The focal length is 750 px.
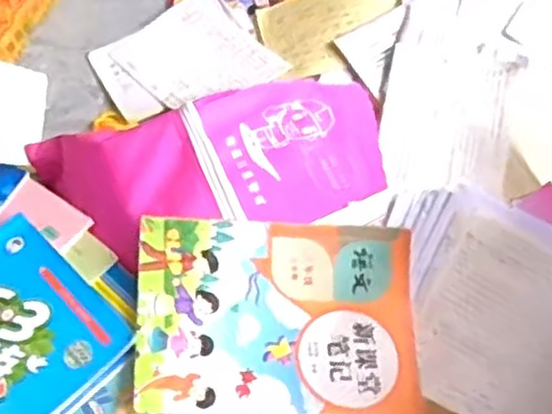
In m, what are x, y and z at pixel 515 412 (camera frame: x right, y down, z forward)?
(0.230, 0.198, 0.716)

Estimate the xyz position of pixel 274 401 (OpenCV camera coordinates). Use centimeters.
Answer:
(-0.1, 17.1, 65.0)

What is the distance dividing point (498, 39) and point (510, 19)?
0.139 feet

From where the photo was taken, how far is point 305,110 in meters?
0.805

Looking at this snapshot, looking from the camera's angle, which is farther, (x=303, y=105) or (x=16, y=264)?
(x=303, y=105)

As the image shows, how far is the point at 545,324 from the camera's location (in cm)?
74.8

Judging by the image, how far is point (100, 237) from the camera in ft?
2.422

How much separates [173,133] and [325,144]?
0.507 ft

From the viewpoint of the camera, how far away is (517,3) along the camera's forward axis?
98.3 centimetres

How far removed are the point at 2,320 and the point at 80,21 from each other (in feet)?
1.522

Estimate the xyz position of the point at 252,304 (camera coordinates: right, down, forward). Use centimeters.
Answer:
(-2.2, 9.1, 69.2)

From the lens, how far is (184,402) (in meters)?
0.631

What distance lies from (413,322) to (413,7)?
42.5 cm

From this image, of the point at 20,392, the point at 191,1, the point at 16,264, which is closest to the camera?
the point at 20,392

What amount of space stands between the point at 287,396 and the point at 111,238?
233mm

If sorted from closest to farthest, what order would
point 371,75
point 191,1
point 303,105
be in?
point 303,105 → point 371,75 → point 191,1

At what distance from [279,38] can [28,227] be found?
391 millimetres

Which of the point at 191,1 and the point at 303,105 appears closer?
the point at 303,105

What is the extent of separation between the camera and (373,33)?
3.048 ft

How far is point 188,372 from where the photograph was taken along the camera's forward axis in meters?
0.649

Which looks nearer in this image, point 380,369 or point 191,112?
point 380,369

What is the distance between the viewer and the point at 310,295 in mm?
710

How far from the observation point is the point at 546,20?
0.970 metres
